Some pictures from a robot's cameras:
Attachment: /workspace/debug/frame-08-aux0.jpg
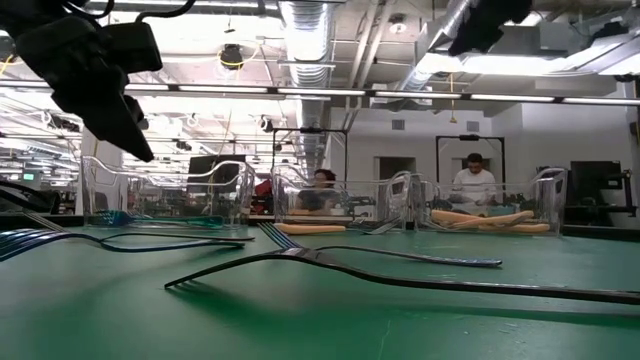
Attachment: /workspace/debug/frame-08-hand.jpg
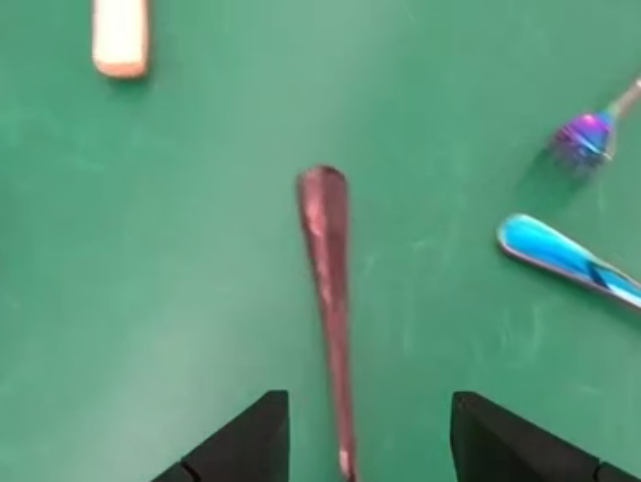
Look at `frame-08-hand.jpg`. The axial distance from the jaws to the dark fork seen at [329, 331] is 92 mm.
